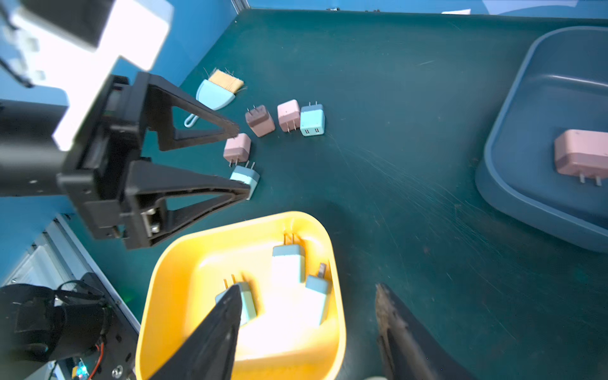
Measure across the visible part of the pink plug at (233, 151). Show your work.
Real size ≈ 5.5 cm
Endpoints: (223, 156), (251, 143)
Size in pixels = √((251 - 223)² + (156 - 143)²) = 31 px
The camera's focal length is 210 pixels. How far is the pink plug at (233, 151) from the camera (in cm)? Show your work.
Distance = focal length · real size / size in pixels = 210 · 5.5 / 31 = 37.3 cm
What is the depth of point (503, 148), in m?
0.297
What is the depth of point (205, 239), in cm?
29.9
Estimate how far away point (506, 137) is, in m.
0.303
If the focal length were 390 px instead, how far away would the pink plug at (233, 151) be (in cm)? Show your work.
Distance = focal length · real size / size in pixels = 390 · 5.5 / 31 = 69.2 cm
